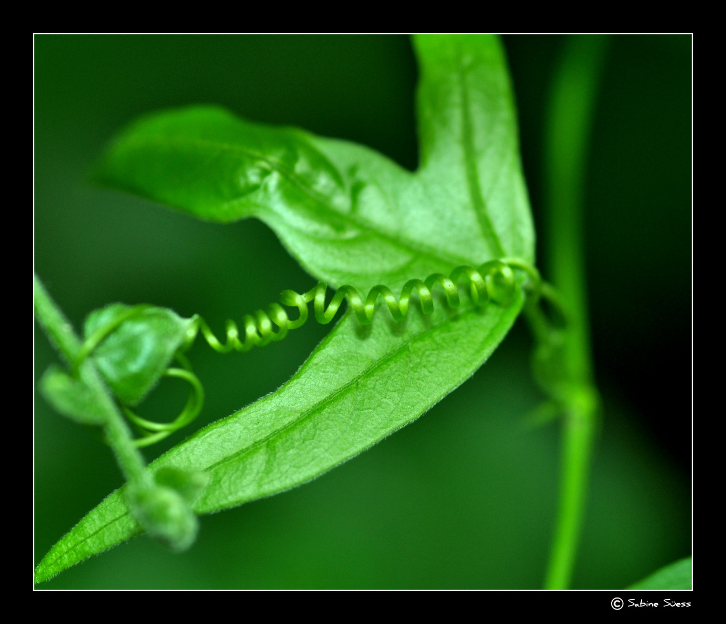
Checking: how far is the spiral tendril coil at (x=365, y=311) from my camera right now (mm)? Estimated at 101 mm.
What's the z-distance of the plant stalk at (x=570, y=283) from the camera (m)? Approximately 0.145 m.
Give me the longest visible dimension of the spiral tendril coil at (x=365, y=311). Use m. Somewhere around 0.032 m.
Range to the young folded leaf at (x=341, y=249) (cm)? That's 11.0 cm.
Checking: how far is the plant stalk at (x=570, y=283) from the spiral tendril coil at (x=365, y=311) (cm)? The distance is about 5.1 cm.
